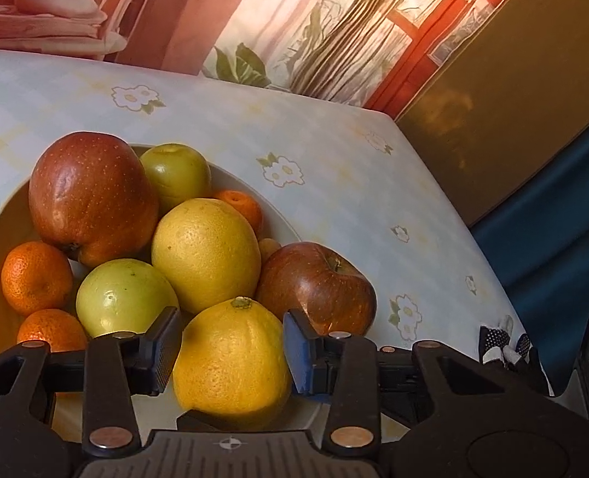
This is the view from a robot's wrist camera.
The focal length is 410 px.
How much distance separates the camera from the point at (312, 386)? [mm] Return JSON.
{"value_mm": 112}
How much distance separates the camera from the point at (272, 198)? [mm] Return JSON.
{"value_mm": 318}
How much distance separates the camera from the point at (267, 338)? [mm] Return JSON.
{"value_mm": 158}
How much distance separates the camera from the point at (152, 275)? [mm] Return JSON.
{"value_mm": 166}
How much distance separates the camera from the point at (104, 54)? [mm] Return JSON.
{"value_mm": 391}
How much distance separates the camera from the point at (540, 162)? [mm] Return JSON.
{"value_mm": 719}
